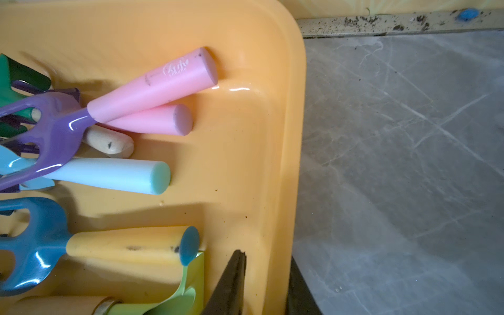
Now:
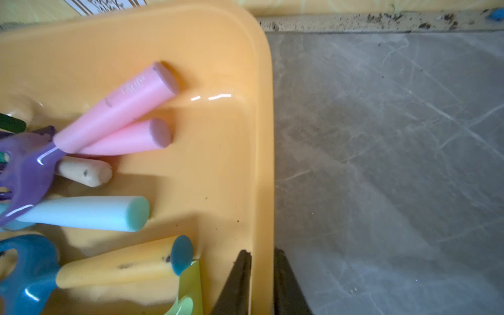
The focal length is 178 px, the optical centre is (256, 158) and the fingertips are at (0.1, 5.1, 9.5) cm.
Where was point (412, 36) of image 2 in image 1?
[386, 39]
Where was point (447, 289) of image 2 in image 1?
[425, 282]
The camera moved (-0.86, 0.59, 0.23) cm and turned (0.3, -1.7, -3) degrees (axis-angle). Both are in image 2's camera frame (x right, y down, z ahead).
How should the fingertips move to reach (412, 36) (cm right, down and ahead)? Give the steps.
Match in image 1: (386, 39)
Lens distortion: small
Corrected for the turn = (386, 39) rotated by (-0.3, 1.7, 3) degrees = (400, 45)
Disparity in x = 400 - 412 = -12 px
Pixels from centre = 400 - 256 = 144 px
Depth = (focal length × move right - pixels from centre × move ahead) / disparity = (178 × (-0.86) - 144 × 0.23) / (-12) = (-153.08 - 33.12) / (-12) = -186.2 / (-12) = 15.5 cm
Right of the camera ≈ 13.6 cm
Down from the camera ≈ -10.0 cm
Offset = (right, down, depth) - fingertips = (13.6, -10.0, 15.5) - (0.1, 5.1, 9.5) = (13.5, -15.1, 6.0) cm
Would closing now pinch that exact spot? no
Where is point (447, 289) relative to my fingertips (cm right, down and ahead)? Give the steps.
Match in image 1: (425, 282)
Lens distortion: small
Corrected for the turn = (425, 282) rotated by (-0.3, 1.7, 3) degrees = (429, 296)
Disparity in x = 429 - 447 = -18 px
Pixels from centre = 429 - 256 = 173 px
Depth = (focal length × move right - pixels from centre × move ahead) / disparity = (178 × (-0.86) - 173 × 0.23) / (-18) = (-153.08 - 39.79) / (-18) = -192.87 / (-18) = 10.7 cm
Right of the camera ≈ 11.5 cm
Down from the camera ≈ 7.4 cm
Offset = (right, down, depth) - fingertips = (11.5, 7.4, 10.7) - (0.1, 5.1, 9.5) = (11.4, 2.3, 1.2) cm
Would closing now pinch that exact spot? no
